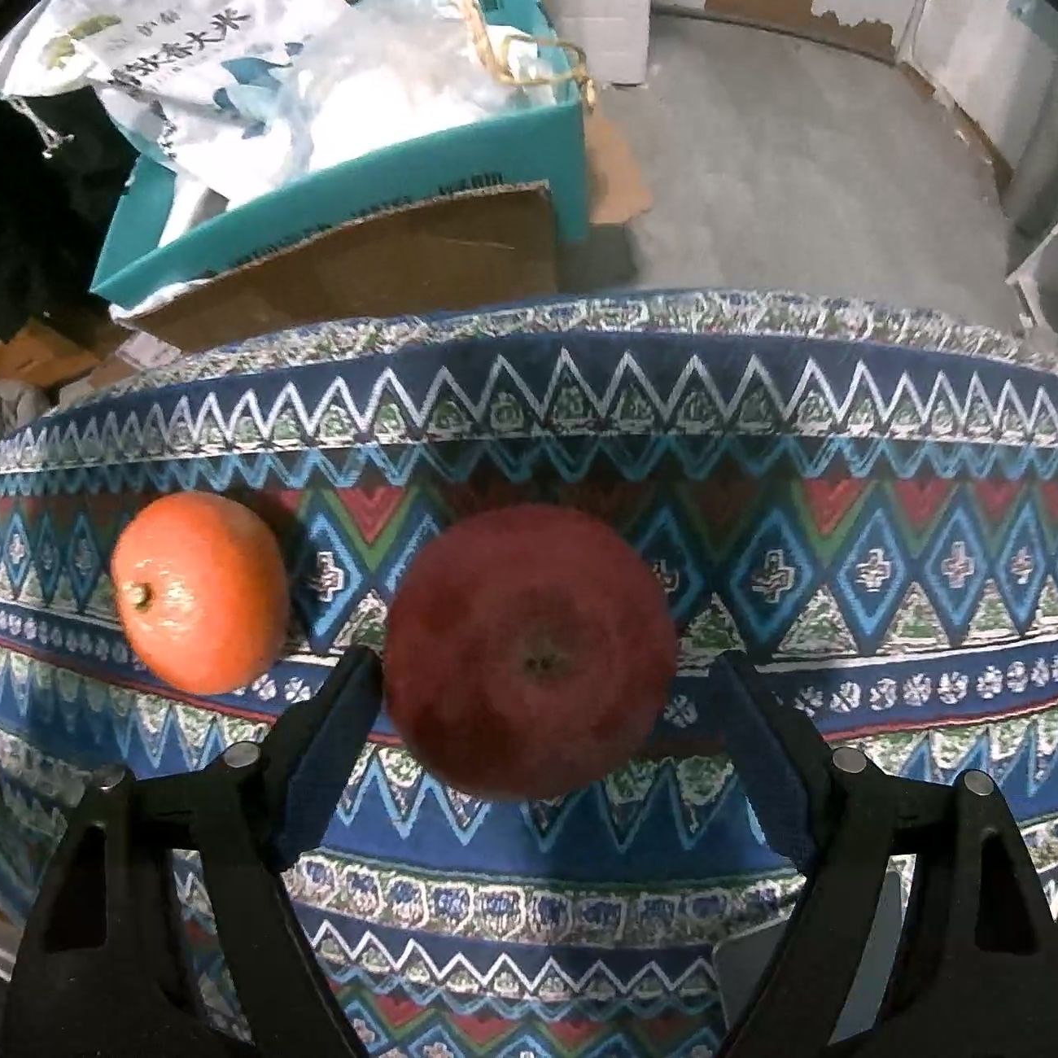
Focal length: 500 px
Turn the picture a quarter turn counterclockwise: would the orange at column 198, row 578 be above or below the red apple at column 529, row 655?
below
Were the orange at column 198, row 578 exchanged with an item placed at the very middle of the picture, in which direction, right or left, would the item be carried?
left
